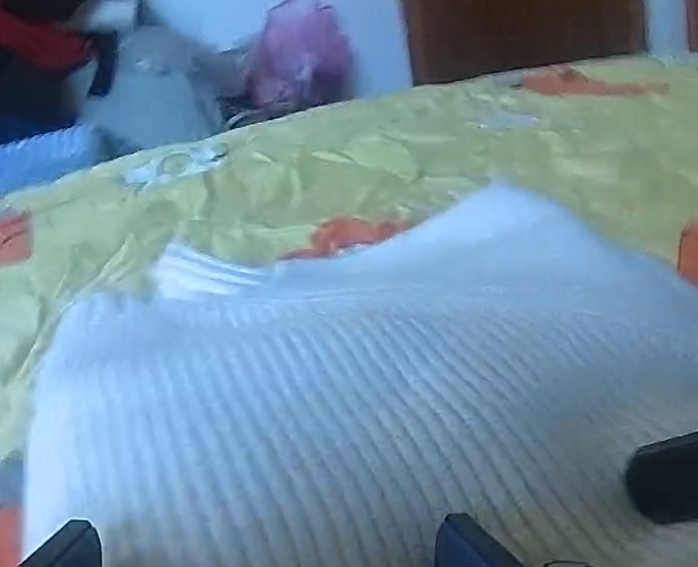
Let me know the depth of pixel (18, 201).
about 25.7 inches
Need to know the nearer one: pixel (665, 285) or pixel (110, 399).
pixel (110, 399)
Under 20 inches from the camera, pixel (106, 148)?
no
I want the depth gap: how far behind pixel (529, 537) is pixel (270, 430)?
about 1.3 inches
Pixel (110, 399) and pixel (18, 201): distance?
about 20.8 inches
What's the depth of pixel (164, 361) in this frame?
about 8.4 inches
